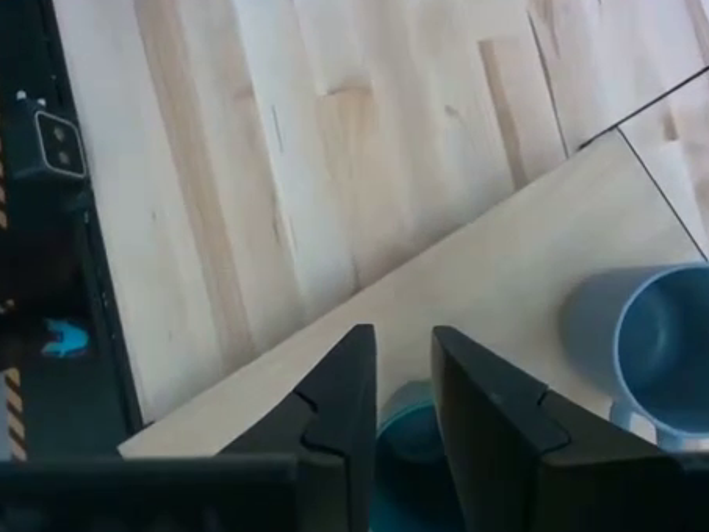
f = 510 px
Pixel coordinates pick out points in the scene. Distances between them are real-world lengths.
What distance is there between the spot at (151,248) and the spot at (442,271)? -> 0.223 m
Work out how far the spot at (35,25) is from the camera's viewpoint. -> 0.411 m
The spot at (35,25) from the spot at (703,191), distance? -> 0.541 m
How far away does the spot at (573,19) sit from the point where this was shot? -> 0.386 m
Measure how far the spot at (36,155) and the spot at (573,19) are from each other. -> 0.404 m
